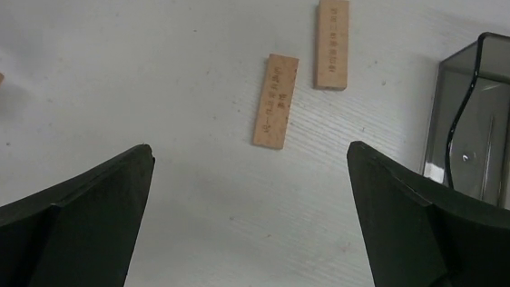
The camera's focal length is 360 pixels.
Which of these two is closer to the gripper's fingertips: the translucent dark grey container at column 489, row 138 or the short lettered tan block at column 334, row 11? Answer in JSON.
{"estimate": "short lettered tan block"}
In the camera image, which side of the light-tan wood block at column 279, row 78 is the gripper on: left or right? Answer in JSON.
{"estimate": "left"}
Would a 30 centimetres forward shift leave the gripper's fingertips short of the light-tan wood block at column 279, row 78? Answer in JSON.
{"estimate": false}
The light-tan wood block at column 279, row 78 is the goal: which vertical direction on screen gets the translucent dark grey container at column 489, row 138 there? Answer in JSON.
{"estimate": "up"}
